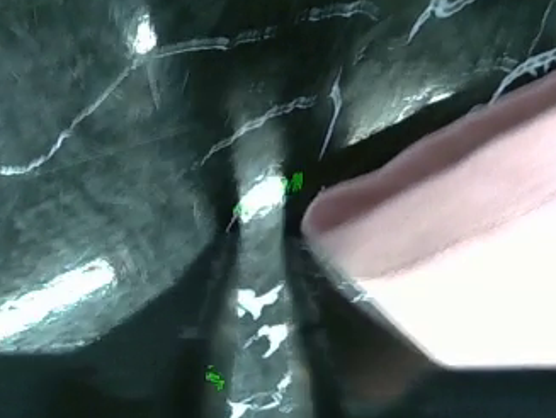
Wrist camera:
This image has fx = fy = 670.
In this image, the depth of the spot at (162, 345) is roughly 9 cm.
The spot at (463, 58) has a depth from the camera of 12 cm.
The distance separating the spot at (437, 34) and the spot at (521, 267) is roughly 6 cm.
The depth at the spot at (446, 138) is 13 cm.
Looking through the camera, the spot at (254, 400) is about 19 cm away.
Of the spot at (113, 247) and the spot at (437, 34), the one nearer the lens is the spot at (437, 34).
